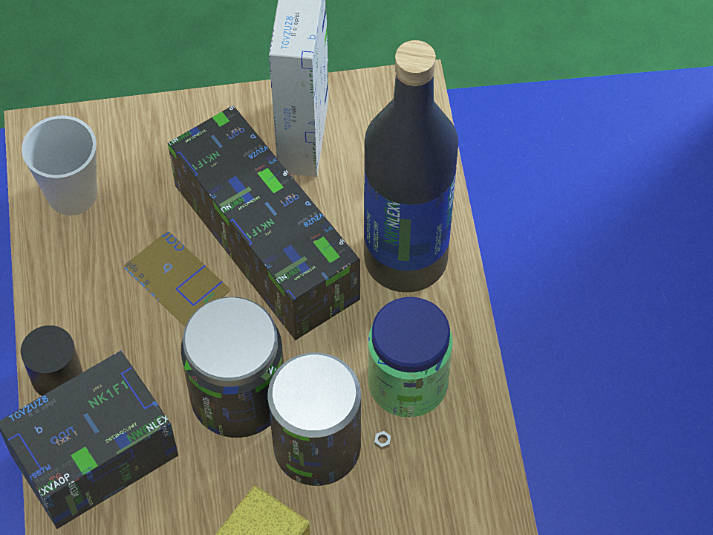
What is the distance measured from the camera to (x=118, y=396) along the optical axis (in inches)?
54.72

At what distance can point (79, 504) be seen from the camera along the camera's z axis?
1394 mm

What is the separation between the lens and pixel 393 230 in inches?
56.04

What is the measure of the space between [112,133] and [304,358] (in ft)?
1.190

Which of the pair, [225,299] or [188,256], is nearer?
[225,299]

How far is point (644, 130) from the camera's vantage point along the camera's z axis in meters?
1.599

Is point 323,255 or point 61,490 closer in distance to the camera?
point 61,490

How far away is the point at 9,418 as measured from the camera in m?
1.380

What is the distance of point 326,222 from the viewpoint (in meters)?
1.463

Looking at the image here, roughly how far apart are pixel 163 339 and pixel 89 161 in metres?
0.169

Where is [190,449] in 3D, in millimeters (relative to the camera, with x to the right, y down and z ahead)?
(-141, 155, 1440)

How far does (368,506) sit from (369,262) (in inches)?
8.77

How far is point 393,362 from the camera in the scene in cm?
137.0

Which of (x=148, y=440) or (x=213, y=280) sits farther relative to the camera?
(x=213, y=280)

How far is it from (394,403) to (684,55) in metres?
1.149

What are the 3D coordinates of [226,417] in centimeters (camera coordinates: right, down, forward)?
(-10.7, 12.4, 140.3)

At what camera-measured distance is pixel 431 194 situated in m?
1.375
